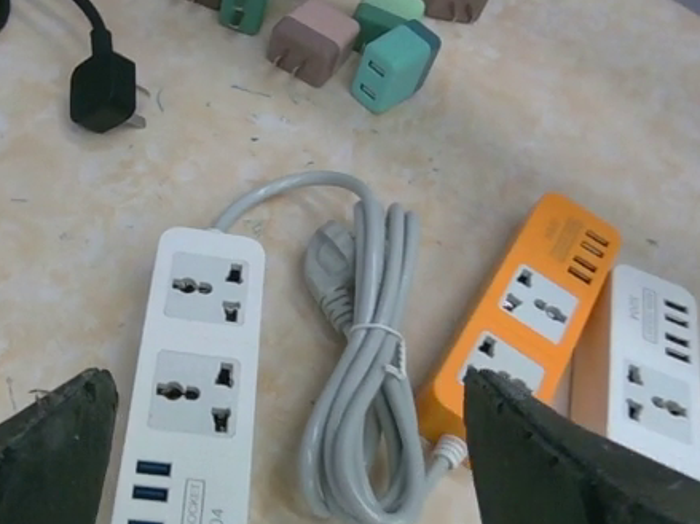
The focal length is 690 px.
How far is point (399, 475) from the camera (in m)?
0.274
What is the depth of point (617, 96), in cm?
49.3
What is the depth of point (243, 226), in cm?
35.8
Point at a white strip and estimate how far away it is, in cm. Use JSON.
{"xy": [192, 410], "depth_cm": 26.8}
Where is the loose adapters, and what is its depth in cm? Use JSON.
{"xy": [311, 40], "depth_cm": 40.7}
